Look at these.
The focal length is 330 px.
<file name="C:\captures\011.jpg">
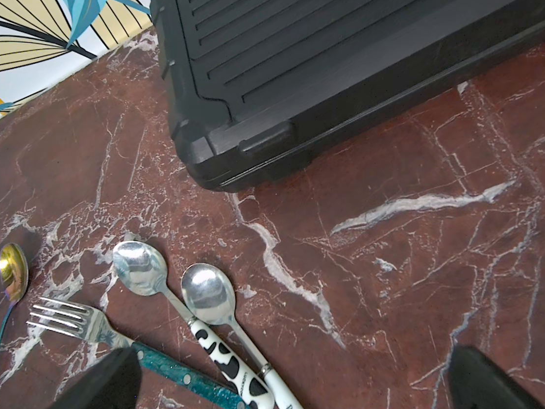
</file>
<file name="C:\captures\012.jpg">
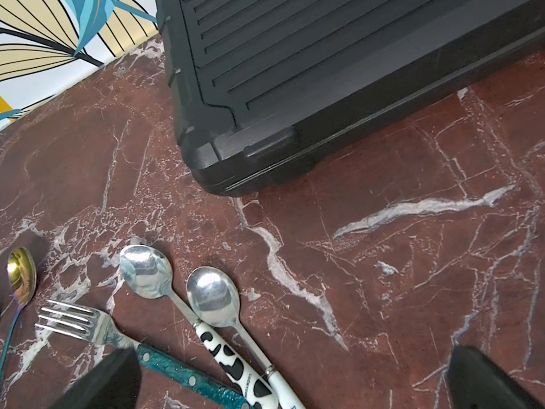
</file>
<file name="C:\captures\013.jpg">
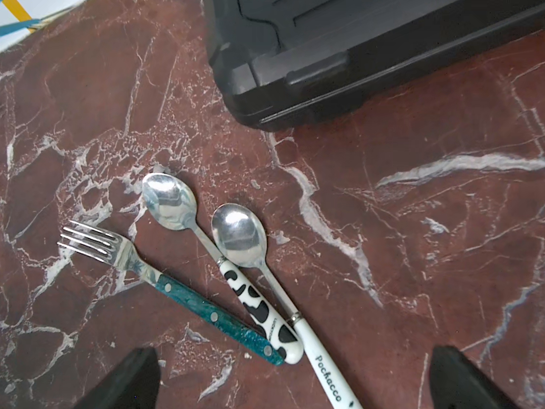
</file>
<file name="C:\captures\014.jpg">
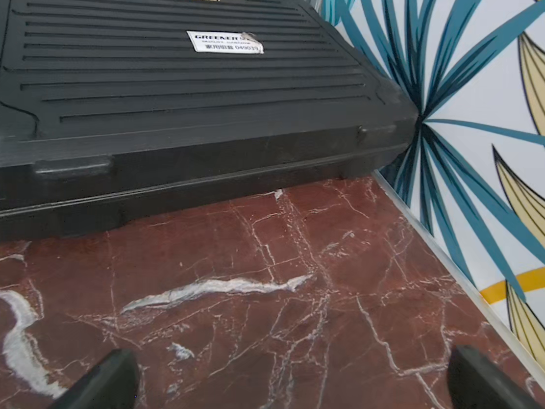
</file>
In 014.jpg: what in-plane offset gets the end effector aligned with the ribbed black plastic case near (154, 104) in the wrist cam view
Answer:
You'd go 9.7 centimeters left and 2.6 centimeters up.
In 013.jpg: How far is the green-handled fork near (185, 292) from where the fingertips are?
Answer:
18.0 centimeters from the fingertips.
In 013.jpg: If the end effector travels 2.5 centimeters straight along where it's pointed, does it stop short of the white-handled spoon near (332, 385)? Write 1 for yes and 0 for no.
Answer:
1
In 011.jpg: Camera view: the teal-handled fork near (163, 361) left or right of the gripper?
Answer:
Left, that's it.
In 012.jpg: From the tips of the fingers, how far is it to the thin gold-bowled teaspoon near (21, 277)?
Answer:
Roughly 36.3 centimeters.
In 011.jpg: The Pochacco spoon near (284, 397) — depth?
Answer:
21.5 centimeters.
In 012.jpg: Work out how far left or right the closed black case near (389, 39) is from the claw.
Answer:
About 6.2 centimeters right.
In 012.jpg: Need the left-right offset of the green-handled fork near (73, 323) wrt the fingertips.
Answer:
About 20.5 centimeters left.
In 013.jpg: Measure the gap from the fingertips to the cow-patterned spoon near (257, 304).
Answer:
13.6 centimeters, roughly.
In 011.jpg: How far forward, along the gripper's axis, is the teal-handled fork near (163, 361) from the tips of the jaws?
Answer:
That'd be 10.3 centimeters.
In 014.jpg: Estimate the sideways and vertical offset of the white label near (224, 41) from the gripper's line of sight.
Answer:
Adjust 6.7 centimeters left and 5.3 centimeters up.
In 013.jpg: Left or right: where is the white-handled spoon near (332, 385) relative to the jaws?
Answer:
I'd say right.
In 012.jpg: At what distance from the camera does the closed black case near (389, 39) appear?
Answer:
21.7 centimeters, roughly.
